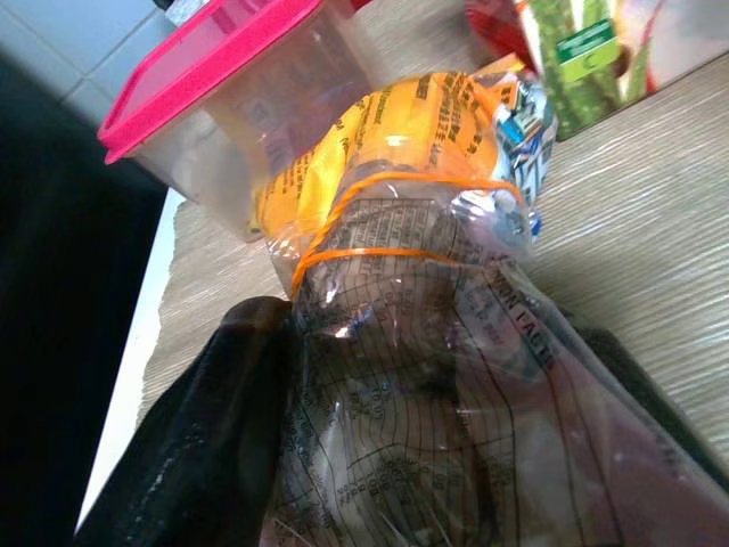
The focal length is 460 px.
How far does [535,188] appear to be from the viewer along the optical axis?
0.407 feet

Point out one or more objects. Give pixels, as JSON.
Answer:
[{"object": "clear plastic bag", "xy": [410, 343]}]

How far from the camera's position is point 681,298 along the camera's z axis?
0.10m

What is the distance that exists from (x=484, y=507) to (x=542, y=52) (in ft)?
0.35

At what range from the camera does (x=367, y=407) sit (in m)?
0.07

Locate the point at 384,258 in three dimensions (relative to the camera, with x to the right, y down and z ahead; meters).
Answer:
(0.004, -0.002, 0.077)

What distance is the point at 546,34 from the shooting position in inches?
4.51

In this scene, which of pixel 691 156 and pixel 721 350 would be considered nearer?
pixel 721 350

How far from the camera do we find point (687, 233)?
0.11 metres

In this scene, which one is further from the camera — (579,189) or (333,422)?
(579,189)

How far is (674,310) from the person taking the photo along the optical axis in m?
0.10

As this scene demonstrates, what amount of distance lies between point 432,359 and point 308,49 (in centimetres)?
11.3

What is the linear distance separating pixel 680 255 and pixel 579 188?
0.03 meters

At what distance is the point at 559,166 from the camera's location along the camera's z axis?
0.13 metres

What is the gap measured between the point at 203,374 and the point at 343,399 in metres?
0.02

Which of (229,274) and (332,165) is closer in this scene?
(332,165)

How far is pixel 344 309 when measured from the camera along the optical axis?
0.07 metres

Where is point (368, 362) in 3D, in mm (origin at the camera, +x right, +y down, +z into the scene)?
(1, 15, 72)
